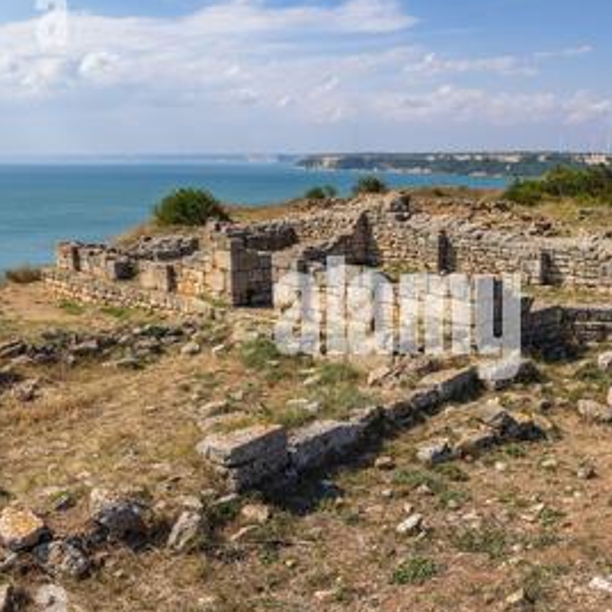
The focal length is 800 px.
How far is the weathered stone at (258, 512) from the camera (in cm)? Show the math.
Edge pixels: (240, 514), (271, 514)
True span ≈ 27.8 cm
Apparent span = 271 - 240 = 31 px
Distance = focal length × true span / apparent span = 800 × 27.8 / 31 = 717.4 cm
